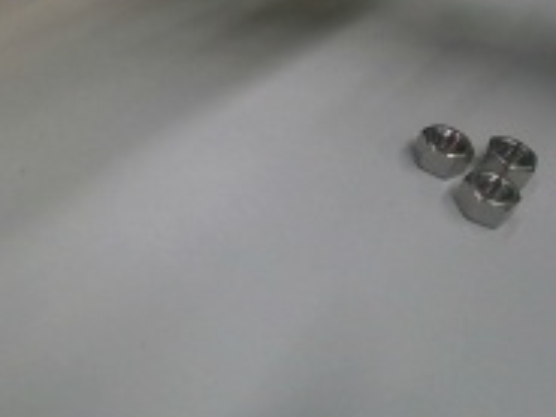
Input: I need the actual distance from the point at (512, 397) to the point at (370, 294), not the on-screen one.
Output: about 5.3 centimetres
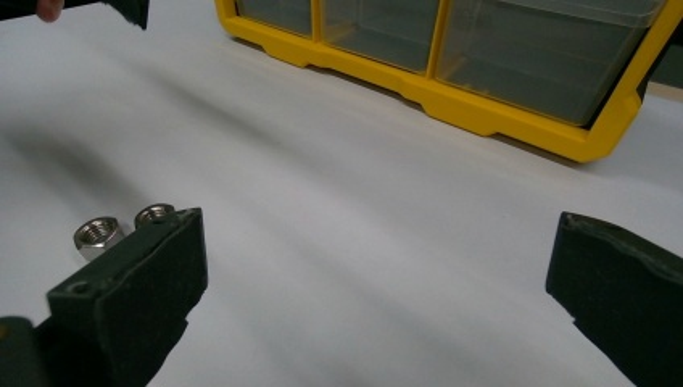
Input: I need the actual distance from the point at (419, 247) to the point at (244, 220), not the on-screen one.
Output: about 10.2 centimetres
